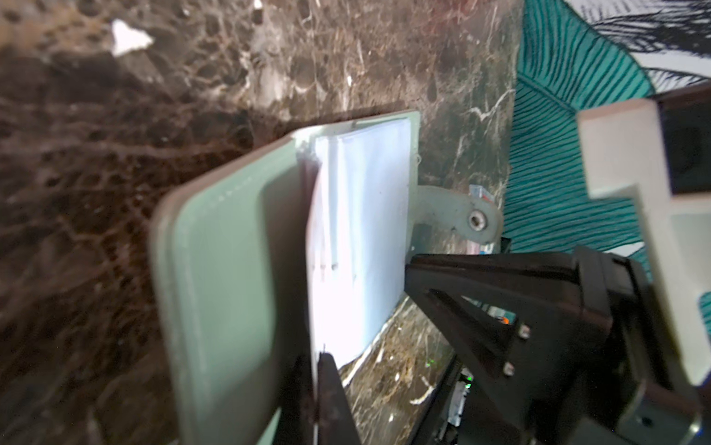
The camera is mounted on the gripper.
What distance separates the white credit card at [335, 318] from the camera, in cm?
Approximately 12.6 cm.

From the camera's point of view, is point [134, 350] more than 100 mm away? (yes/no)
No.

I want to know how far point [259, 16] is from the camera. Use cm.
The camera is 8.3 cm from point [259, 16].

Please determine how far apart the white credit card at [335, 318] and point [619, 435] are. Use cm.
My estimate is 9.6 cm.

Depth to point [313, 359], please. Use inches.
3.6 in from the camera.

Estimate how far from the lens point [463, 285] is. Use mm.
It's roughly 171 mm from the lens.

